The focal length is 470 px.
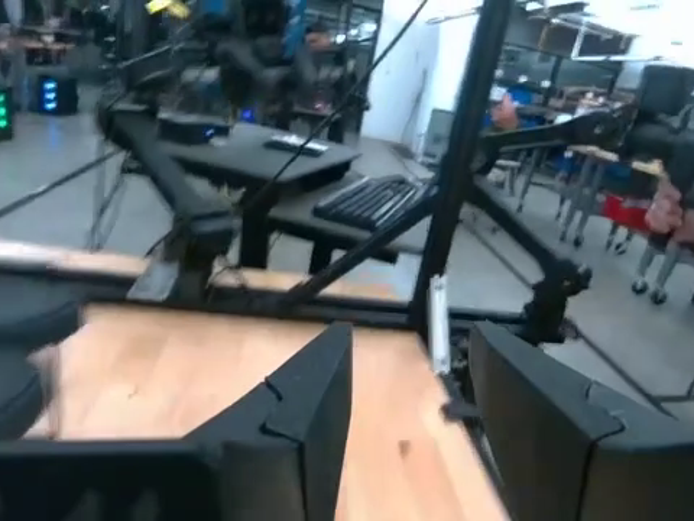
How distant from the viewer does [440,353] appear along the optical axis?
2.281 ft

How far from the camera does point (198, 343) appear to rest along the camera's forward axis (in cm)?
64.6

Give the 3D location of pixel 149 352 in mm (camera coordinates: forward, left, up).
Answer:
(611, 252, -118)

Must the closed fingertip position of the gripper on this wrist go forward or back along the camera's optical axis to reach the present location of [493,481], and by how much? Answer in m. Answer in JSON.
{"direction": "forward", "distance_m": 0.388}

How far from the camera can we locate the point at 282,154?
1.275m

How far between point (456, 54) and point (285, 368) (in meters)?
5.201

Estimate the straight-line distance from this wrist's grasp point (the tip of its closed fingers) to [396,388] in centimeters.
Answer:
54.3

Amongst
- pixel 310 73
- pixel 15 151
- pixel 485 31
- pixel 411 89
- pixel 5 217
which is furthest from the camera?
pixel 411 89

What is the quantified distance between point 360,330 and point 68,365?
0.399 m

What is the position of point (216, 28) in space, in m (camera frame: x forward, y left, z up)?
(0.539, 0.147, 0.263)

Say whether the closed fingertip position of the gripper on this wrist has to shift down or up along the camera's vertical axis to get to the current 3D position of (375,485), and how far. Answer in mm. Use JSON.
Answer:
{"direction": "down", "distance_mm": 208}

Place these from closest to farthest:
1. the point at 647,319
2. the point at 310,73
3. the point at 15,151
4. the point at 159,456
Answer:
the point at 159,456
the point at 310,73
the point at 647,319
the point at 15,151

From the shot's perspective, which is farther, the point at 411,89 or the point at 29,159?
the point at 411,89

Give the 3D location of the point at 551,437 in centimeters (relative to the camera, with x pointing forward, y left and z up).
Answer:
(6.8, -3.1, -2.7)

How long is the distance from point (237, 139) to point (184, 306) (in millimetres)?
743

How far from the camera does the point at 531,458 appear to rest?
0.245 ft

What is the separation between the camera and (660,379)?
2.685 meters

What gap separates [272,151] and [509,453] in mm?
1268

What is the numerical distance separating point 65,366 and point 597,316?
366.8 cm

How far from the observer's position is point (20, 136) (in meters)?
4.572

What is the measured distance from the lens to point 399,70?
4.860 meters

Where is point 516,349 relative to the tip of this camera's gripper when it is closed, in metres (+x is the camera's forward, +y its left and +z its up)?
(-0.021, -0.016, 0.003)

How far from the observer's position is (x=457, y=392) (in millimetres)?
639

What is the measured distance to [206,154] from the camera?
3.680 ft

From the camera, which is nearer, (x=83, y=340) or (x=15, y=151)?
(x=83, y=340)

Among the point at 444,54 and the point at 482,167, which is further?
the point at 444,54

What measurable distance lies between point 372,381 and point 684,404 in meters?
2.705
